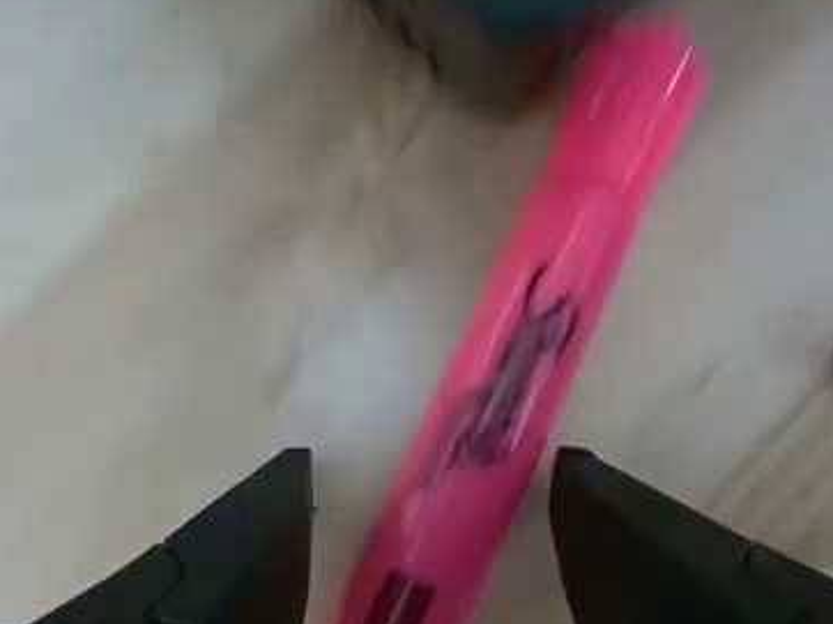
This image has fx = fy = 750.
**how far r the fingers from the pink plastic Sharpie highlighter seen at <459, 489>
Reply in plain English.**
Straight-line range from the fingertips to the pink plastic Sharpie highlighter seen at <459, 489>: 1 cm.

